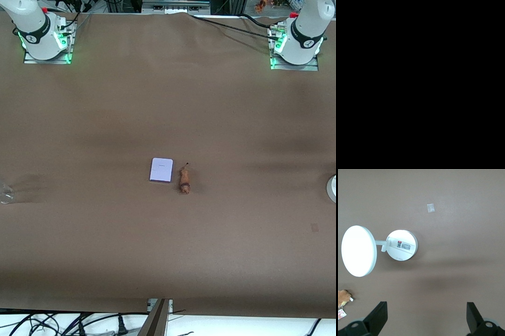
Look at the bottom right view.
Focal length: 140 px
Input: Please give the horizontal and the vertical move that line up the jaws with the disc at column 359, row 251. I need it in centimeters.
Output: 16.3 cm left, 5.6 cm up
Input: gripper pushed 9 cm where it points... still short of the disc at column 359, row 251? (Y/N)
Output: Y
